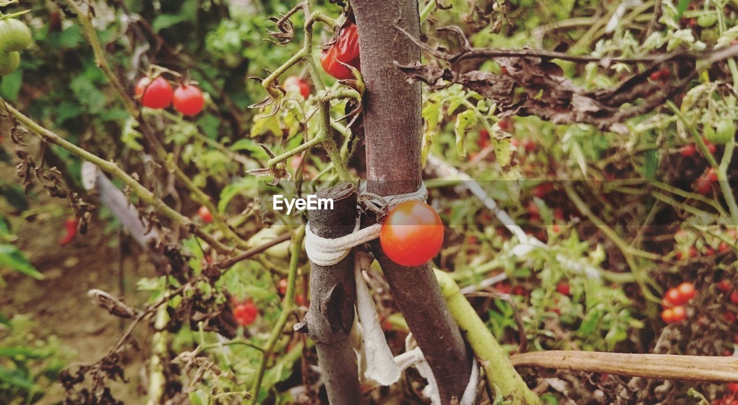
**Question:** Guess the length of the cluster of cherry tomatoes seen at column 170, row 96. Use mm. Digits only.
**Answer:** 50

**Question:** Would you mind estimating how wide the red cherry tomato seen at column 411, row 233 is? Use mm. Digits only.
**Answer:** 28

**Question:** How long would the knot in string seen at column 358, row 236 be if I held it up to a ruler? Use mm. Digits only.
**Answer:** 61

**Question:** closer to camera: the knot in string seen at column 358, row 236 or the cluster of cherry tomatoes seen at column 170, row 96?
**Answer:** knot in string

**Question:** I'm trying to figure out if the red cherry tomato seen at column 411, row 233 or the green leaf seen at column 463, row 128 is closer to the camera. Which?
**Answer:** red cherry tomato

